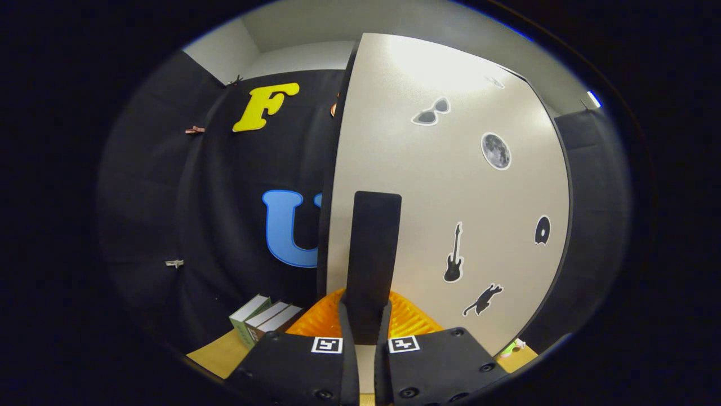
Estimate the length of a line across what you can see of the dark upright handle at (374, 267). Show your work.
Actual size ≈ 2.9 cm
Edges: (348, 265), (393, 270)
Size in the image = sqrt((393 - 348)^2 + (270 - 265)^2) = 45 px
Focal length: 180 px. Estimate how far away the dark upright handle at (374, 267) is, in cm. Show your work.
Depth = focal length * actual size / size in the image = 180 * 2.9 / 45 = 11.6 cm
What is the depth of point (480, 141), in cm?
14.8
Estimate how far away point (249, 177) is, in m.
0.60
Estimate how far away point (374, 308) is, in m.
0.11
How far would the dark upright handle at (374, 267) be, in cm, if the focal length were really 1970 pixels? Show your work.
Depth = focal length * actual size / size in the image = 1970 * 2.9 / 45 = 127.0 cm
